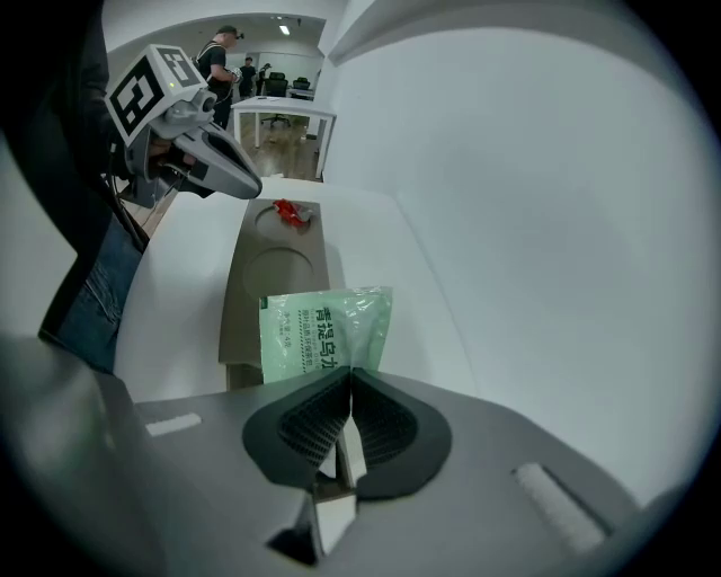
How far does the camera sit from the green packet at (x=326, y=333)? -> 0.123 m
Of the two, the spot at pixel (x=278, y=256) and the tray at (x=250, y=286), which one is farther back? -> the spot at pixel (x=278, y=256)
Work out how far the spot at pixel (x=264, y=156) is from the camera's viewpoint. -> 1.886 m
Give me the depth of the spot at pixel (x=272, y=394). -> 0.068 m
